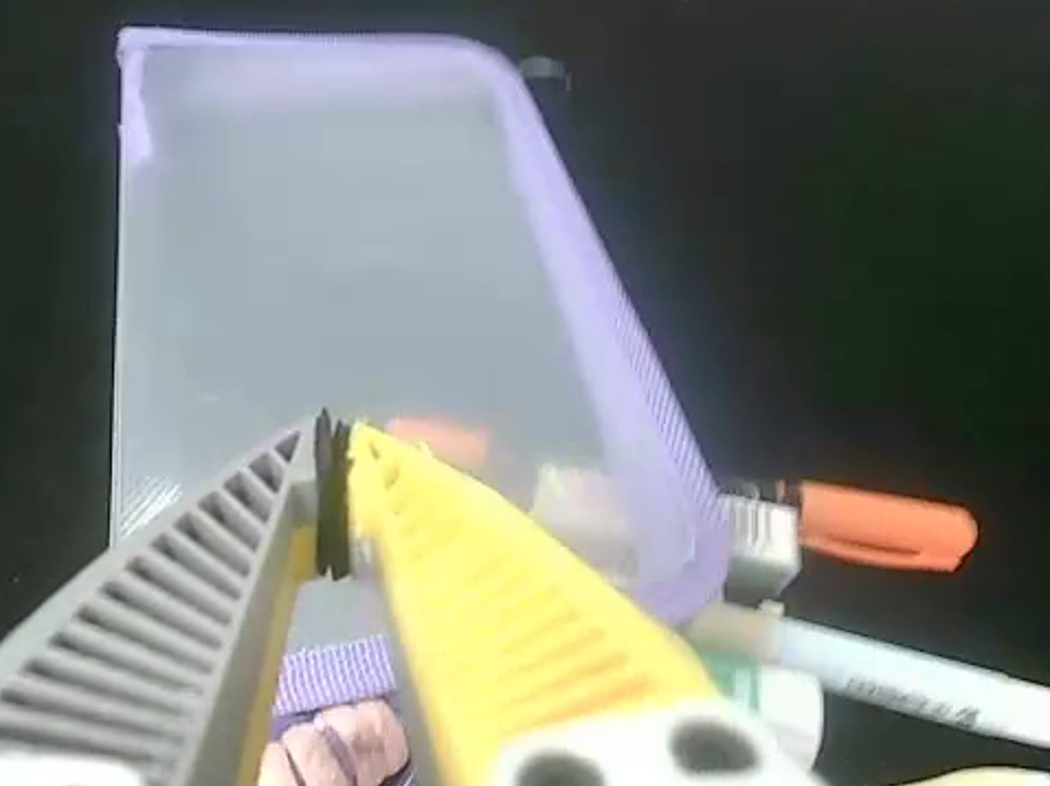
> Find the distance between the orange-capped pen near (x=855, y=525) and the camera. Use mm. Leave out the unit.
229
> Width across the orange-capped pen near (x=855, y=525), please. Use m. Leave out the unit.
0.016
